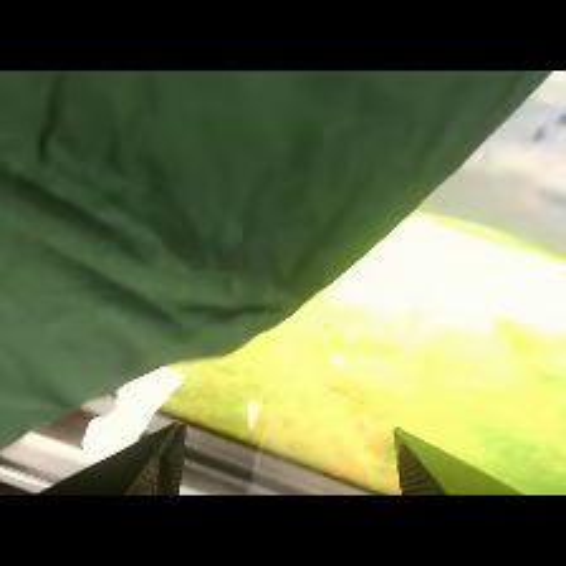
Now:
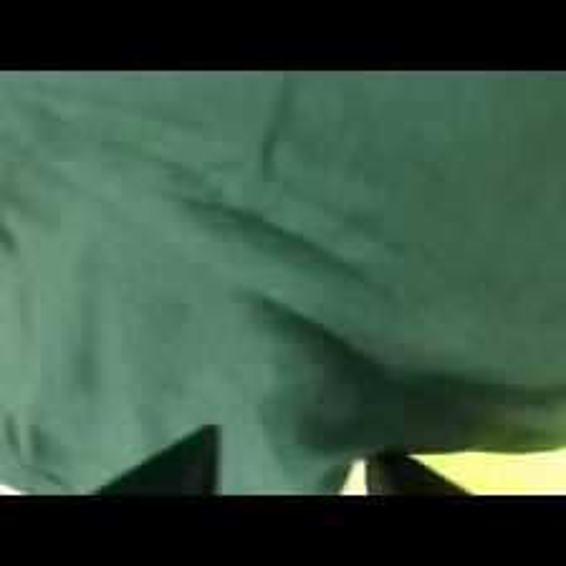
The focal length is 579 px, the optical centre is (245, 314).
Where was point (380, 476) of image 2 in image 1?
on the gripper
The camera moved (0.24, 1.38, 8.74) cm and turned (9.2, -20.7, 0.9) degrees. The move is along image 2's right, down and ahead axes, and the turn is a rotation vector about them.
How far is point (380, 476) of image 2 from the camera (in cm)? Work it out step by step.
Match in image 1: it moves with the camera, so can't triangulate
Estimated depth ≈ 15.8 cm
